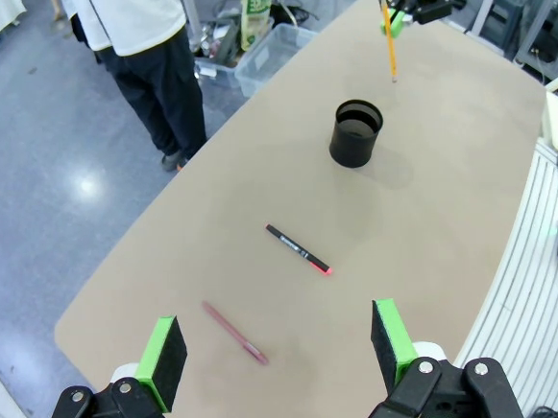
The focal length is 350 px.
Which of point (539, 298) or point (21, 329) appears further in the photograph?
point (21, 329)

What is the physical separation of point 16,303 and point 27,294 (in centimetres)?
9.7

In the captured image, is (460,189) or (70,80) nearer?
(460,189)

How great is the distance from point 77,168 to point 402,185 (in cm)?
184.3

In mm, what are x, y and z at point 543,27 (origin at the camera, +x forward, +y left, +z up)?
(1780, -1969, 1374)

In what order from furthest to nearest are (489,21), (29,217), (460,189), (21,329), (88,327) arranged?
(489,21)
(29,217)
(21,329)
(460,189)
(88,327)

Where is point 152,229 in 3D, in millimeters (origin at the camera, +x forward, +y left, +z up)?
(604, 230, -37)

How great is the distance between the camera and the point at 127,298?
0.553 metres

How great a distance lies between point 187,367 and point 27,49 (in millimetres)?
3353

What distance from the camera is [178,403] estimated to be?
0.480m

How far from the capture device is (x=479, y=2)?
245.9cm

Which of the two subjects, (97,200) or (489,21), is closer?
(97,200)

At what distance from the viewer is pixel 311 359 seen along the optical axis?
1.667 ft

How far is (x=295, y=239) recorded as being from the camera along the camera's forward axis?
1.936 feet

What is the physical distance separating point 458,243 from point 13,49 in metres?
3.788

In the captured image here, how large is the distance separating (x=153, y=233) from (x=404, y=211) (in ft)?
1.501

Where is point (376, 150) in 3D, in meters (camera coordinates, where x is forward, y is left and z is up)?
(0.659, -0.190, 0.116)

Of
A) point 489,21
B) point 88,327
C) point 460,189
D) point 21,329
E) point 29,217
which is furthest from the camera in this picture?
point 489,21

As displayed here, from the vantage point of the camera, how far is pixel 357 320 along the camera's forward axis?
20.89 inches

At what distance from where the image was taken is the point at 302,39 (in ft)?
6.309

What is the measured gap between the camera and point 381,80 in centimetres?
73.4

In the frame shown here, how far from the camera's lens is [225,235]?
0.596m

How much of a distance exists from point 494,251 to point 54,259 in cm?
190.3
